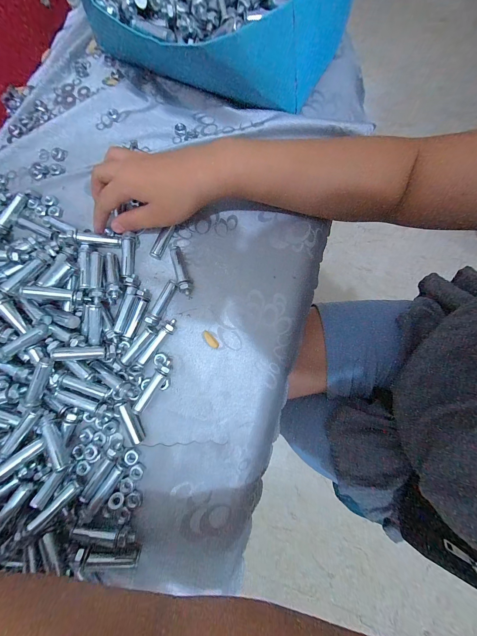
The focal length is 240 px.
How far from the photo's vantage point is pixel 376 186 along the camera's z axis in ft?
0.793

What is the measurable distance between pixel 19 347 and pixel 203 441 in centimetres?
18.9

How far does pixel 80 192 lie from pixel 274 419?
1.124 ft

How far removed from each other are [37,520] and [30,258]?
0.762ft

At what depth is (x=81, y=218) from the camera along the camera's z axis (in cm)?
28.5

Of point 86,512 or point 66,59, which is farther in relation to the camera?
point 66,59

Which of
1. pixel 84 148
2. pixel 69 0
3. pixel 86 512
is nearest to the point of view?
pixel 86 512

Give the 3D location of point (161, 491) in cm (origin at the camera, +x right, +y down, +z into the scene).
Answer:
(-7.1, 16.1, 22.7)

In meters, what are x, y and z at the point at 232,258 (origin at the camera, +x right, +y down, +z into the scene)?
(-0.007, -0.065, 0.270)

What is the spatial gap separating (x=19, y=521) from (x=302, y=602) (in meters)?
1.034

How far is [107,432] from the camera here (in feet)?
0.764

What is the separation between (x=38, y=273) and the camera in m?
0.246

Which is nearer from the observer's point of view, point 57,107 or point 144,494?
point 144,494

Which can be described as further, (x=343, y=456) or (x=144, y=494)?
(x=343, y=456)

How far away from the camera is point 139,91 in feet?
1.023

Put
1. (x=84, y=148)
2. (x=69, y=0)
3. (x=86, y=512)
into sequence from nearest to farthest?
(x=86, y=512), (x=84, y=148), (x=69, y=0)

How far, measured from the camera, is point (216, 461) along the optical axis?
233 millimetres

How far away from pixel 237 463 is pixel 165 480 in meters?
0.070

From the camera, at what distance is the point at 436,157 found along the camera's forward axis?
0.760 ft

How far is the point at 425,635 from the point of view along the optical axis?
74.2 centimetres

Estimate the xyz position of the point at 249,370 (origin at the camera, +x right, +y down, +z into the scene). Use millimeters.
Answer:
(11, 53, 247)

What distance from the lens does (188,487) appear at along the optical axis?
0.229 meters

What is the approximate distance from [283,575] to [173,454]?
3.235 ft
